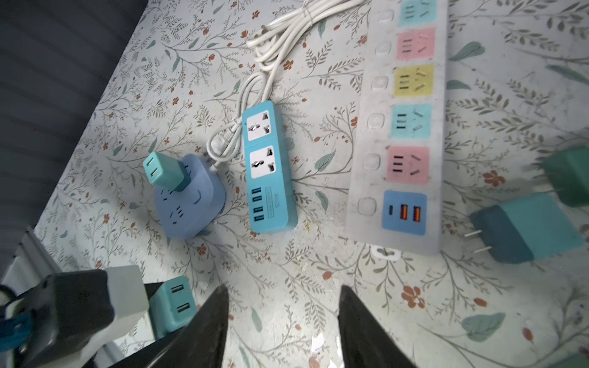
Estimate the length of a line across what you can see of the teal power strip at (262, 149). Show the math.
Real size ≈ 15.9 cm
Opposite edges: (256, 105), (275, 231)
Apparent size = √((275 - 256)² + (231 - 105)²) = 127 px
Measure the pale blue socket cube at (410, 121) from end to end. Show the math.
Real size ≈ 3.3 cm
Opposite edges: (410, 104), (410, 138)
Apparent size = 138 - 104 = 34 px
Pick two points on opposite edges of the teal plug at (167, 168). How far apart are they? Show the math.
Real size ≈ 4.2 cm
Opposite edges: (160, 187), (172, 157)
Apparent size = √((172 - 160)² + (187 - 157)²) = 32 px
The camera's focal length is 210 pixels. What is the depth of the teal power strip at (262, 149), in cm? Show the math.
Depth = focal length × real size / apparent size = 210 × 15.9 / 127 = 26.3 cm
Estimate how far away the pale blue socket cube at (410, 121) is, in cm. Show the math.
Depth = focal length × real size / apparent size = 210 × 3.3 / 34 = 20.4 cm
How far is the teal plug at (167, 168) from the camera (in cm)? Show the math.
Depth = focal length × real size / apparent size = 210 × 4.2 / 32 = 27.6 cm
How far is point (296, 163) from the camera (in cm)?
27.1
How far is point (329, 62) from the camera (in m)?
0.291
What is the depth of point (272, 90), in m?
0.317
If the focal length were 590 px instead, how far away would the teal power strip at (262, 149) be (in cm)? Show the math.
Depth = focal length × real size / apparent size = 590 × 15.9 / 127 = 73.9 cm
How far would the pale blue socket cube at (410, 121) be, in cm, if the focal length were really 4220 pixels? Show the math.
Depth = focal length × real size / apparent size = 4220 × 3.3 / 34 = 409.6 cm
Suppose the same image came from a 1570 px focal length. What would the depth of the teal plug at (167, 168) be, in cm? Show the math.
Depth = focal length × real size / apparent size = 1570 × 4.2 / 32 = 206.1 cm
